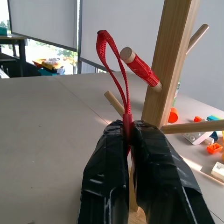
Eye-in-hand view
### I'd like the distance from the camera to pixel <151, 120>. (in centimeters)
16.9 cm

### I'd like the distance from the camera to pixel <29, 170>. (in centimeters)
27.9 cm

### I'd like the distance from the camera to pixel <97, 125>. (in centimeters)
42.3 cm

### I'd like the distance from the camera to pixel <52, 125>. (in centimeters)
40.0 cm

